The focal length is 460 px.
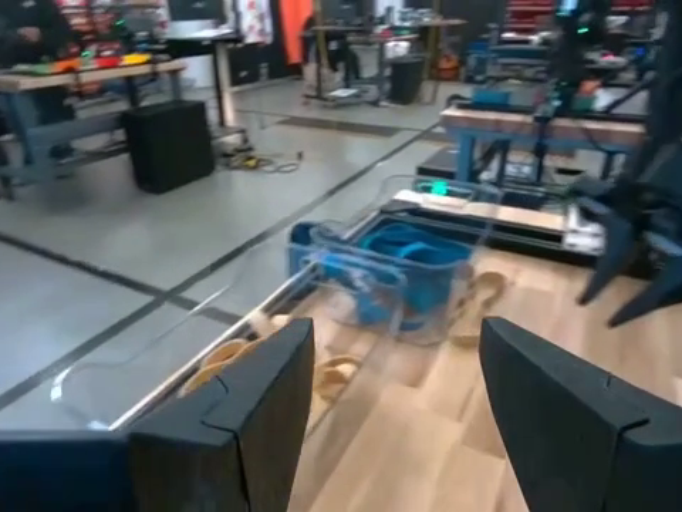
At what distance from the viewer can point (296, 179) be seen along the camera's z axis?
378.0 centimetres

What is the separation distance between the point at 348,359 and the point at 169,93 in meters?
4.086

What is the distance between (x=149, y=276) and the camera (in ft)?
7.968

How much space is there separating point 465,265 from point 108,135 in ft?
13.093

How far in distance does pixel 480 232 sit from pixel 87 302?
2.096 m

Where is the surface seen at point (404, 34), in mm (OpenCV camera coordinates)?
(760, -2636, 5466)

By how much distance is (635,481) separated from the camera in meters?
0.055

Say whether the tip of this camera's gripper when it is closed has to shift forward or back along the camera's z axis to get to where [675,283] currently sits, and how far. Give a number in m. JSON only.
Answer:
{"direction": "forward", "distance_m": 0.224}

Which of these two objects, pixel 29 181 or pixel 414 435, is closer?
pixel 414 435

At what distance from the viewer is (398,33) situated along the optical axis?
5468 millimetres

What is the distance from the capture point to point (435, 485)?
34.6cm

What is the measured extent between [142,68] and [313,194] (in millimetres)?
1522

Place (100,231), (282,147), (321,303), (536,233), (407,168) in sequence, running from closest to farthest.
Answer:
1. (321,303)
2. (536,233)
3. (100,231)
4. (407,168)
5. (282,147)

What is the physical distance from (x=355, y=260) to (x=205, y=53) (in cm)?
450.4

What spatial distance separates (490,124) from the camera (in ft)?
5.433

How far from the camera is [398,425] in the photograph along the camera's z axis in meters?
0.399

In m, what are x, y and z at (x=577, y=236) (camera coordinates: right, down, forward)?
(0.359, -0.029, 0.680)

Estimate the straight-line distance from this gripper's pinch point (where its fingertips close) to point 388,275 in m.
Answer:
0.343

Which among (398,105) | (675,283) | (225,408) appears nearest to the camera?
(225,408)

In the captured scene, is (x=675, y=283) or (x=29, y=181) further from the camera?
(x=29, y=181)

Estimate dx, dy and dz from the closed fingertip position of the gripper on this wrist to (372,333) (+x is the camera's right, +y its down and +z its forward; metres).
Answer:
(0.022, 0.067, 0.407)

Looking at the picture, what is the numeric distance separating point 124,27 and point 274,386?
14.622 ft

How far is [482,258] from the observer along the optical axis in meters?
0.671

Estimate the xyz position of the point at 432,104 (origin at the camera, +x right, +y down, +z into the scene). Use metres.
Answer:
(1.212, -1.990, 6.019)

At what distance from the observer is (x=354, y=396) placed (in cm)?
41.2

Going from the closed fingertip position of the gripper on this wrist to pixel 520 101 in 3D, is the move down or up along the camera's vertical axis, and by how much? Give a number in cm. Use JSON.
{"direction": "up", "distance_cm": 61.6}

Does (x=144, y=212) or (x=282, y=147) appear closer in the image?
(x=144, y=212)
